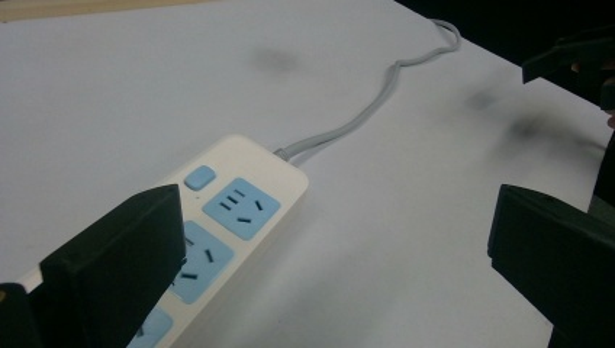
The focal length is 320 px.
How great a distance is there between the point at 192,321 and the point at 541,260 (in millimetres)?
133

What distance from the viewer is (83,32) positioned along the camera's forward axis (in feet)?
1.035

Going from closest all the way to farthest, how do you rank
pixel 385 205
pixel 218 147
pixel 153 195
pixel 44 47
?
pixel 153 195 < pixel 218 147 < pixel 385 205 < pixel 44 47

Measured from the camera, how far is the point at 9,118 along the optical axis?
22.9cm

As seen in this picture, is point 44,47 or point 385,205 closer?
point 385,205

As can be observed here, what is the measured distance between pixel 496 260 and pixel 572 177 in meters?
0.350

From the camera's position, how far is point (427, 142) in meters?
0.323

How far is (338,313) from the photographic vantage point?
0.188 meters

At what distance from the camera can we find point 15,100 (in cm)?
24.1

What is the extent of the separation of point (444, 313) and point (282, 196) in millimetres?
130

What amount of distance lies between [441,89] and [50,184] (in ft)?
1.363

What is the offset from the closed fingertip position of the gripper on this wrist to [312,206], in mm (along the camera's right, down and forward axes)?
(-6, 17, 123)

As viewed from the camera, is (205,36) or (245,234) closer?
(245,234)

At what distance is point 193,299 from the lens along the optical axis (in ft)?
0.477

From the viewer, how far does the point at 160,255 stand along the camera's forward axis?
0.246 ft

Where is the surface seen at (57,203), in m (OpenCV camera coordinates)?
(-0.156, 0.018, 0.195)

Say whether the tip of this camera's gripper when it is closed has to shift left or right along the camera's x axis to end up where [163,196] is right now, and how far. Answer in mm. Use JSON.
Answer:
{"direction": "left", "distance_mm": 45}

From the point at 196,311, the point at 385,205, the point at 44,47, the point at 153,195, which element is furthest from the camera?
the point at 44,47

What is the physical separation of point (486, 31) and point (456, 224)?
53.4 centimetres

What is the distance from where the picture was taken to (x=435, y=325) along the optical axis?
0.196 m

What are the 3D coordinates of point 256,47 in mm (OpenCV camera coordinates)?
(-61, -151, 372)

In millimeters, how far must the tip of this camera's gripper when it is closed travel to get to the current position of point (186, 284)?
88

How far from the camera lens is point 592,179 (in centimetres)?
34.9

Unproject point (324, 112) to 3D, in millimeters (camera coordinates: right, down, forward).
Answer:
(17, -63, 319)

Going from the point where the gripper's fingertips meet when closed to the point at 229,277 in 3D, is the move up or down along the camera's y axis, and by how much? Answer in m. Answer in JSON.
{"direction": "down", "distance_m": 0.044}

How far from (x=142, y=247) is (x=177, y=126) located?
8.36 inches
